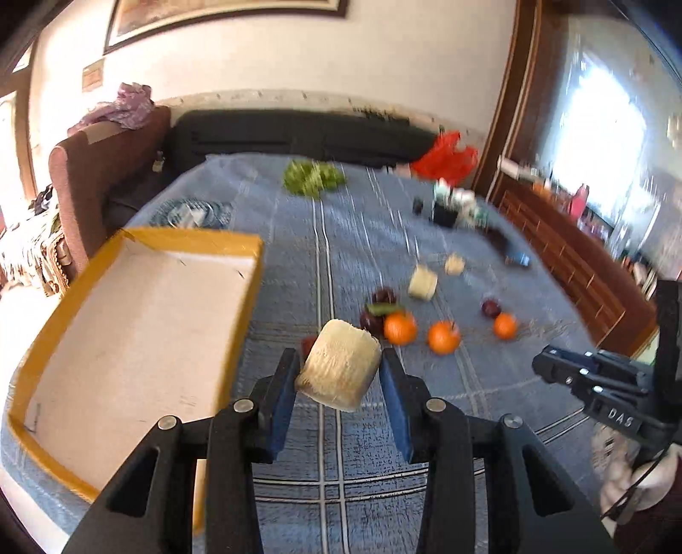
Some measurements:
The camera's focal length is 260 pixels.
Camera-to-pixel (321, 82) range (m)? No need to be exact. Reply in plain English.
The camera sees pixel (321, 82) at a depth of 1.29 m.
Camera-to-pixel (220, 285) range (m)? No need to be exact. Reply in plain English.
The camera sees pixel (220, 285) at a depth of 0.29 m.
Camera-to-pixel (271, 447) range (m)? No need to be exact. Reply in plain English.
The camera sees pixel (271, 447) at a depth of 0.06 m.
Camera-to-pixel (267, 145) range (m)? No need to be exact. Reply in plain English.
The camera sees pixel (267, 145) at a depth of 1.32 m.
